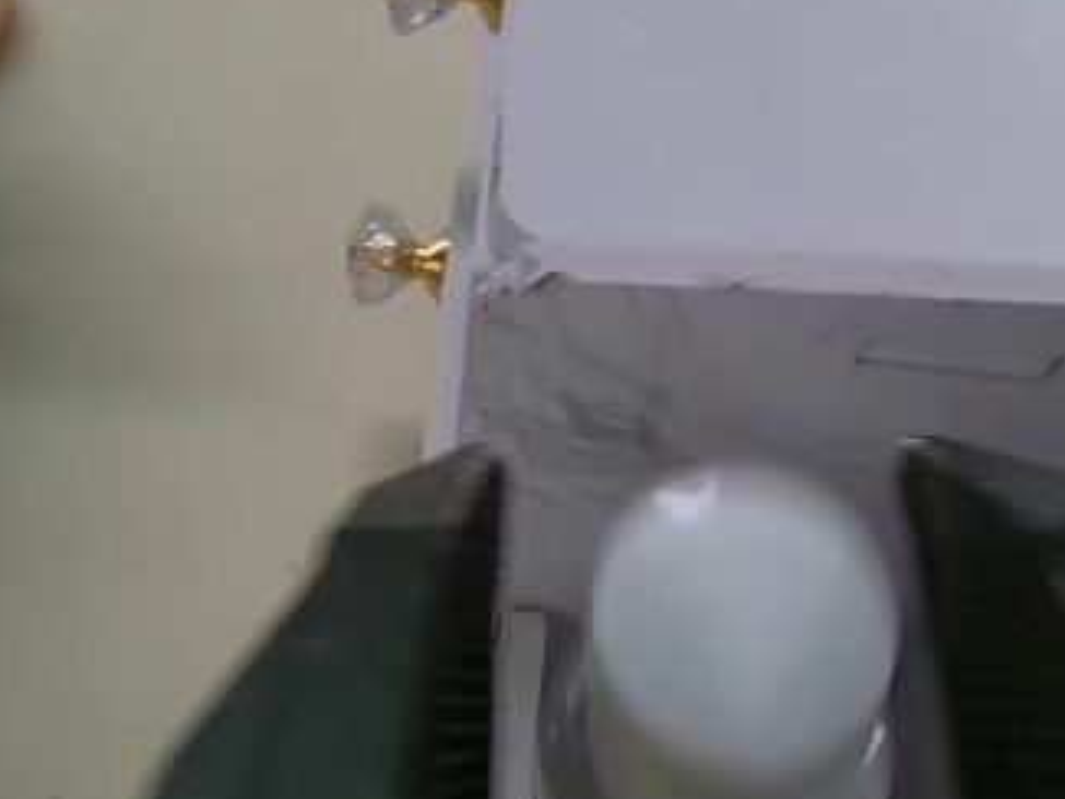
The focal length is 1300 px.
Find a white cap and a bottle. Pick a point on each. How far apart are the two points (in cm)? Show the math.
White cap: at (742, 623), depth ~ 9.3 cm
Bottle: at (712, 761), depth ~ 9.3 cm
Offset in the image plane ~ 1.0 cm
Depth offset = 9.3 - 9.3 = 0.0 cm
Straight-line distance = sqrt(offset in the image plane**2 + depth offset**2) = sqrt(1.0**2 + 0.0**2) = 1.0 cm
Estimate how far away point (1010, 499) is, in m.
0.082
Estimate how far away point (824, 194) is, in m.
0.114
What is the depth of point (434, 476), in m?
0.091
